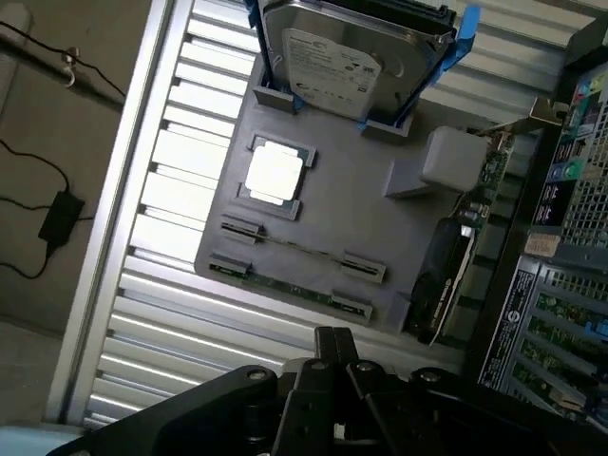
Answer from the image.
Give the pixel coordinates of any ram.
=> (285, 283)
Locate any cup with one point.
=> Not in the image
What's the depth of the holder located at (351, 204) in this frame, in centimetres?
=> 32.9
Tell me how far it is between the slatted tabletop located at (180, 123) and the spot at (488, 49). (in centimetres)
=> 28.3
